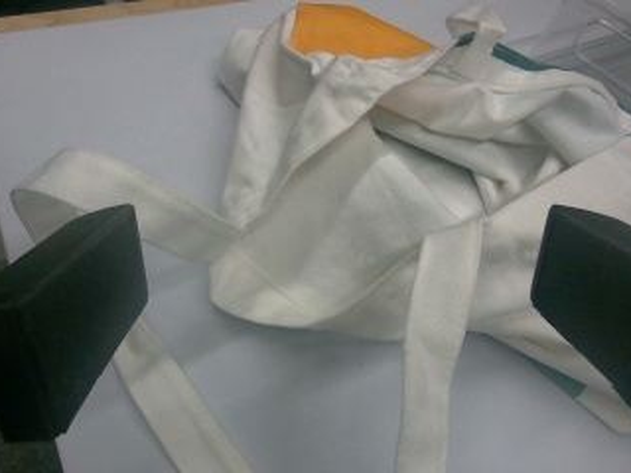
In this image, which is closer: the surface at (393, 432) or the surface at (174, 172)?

the surface at (393, 432)

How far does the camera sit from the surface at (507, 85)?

30.1 centimeters

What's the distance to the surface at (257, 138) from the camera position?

25.0 centimeters

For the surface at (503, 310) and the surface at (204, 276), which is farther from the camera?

the surface at (204, 276)

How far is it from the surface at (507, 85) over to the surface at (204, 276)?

24.4 centimeters

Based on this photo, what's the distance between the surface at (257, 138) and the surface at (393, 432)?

17.4 centimeters

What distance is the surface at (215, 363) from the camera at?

21.3 centimeters

